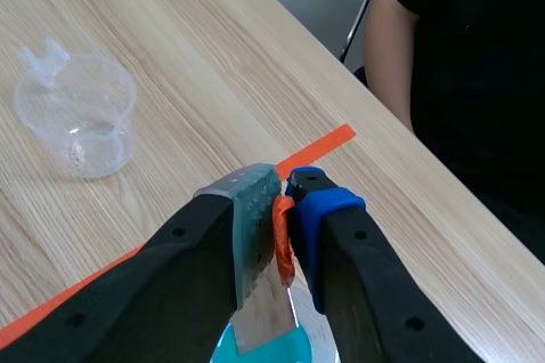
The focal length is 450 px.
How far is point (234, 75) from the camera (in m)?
0.54
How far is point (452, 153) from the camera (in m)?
0.71
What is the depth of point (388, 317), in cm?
6.7
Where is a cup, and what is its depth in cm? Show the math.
Pixel: (74, 99)
Edges: (69, 174), (77, 54)
Size in the image = √((77 − 69)² + (174 − 54)²) = 120 px
Actual size ≈ 11.0 cm
Depth = focal length × actual size ÷ size in the image = 450 × 11.0 ÷ 120 = 41.2 cm
